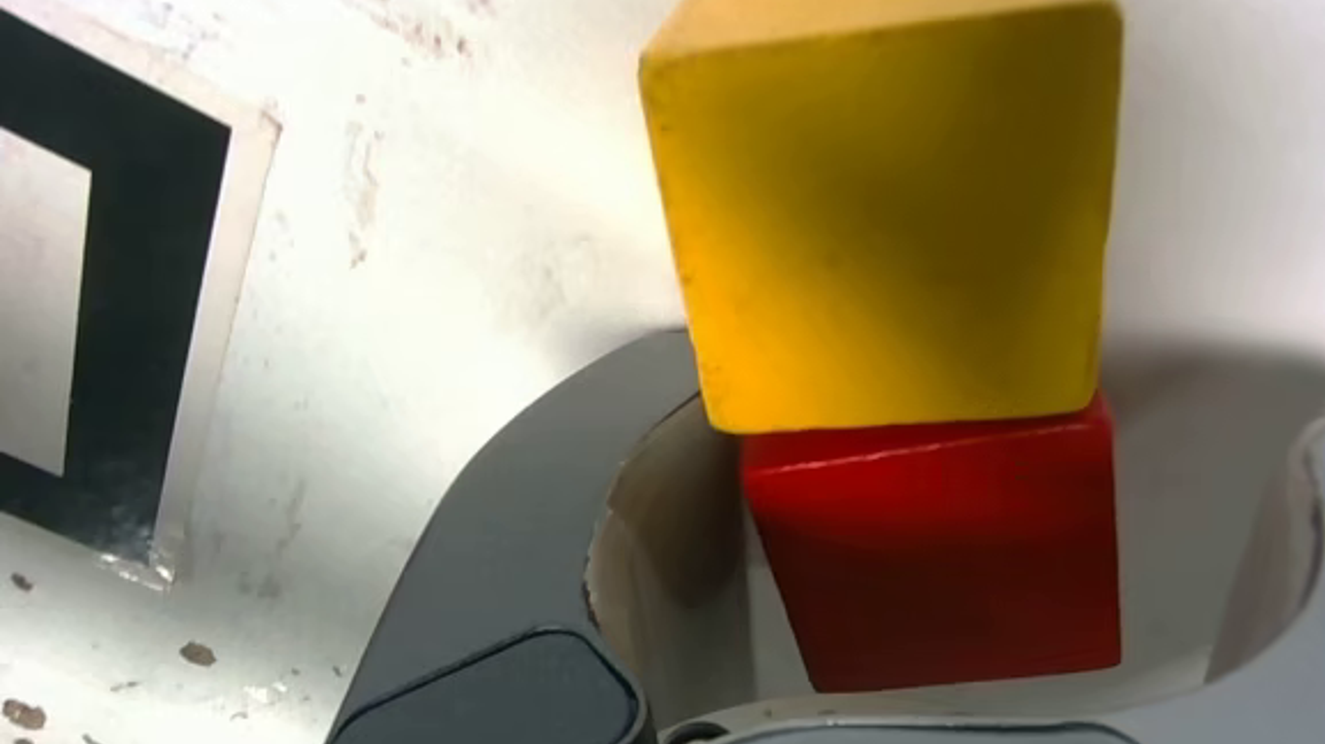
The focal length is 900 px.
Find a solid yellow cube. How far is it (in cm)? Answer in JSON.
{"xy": [885, 127], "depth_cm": 7.5}
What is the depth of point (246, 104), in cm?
12.4
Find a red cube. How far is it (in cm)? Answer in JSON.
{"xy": [942, 552], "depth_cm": 10.5}
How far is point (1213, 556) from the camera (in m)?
0.154
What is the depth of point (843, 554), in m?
0.106
